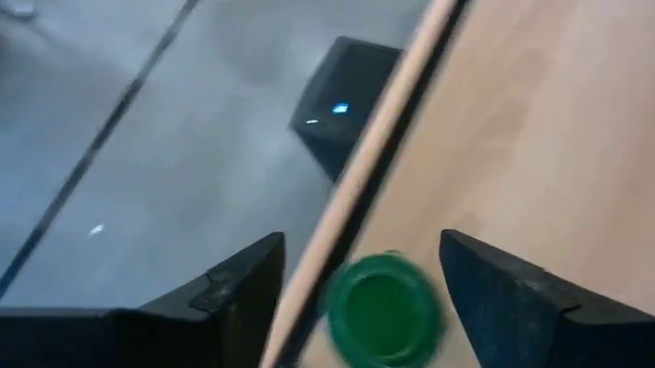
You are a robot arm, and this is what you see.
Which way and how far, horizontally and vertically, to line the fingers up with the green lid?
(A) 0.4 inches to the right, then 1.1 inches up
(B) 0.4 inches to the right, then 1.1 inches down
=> B
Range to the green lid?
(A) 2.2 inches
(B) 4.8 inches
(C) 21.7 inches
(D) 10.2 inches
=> B
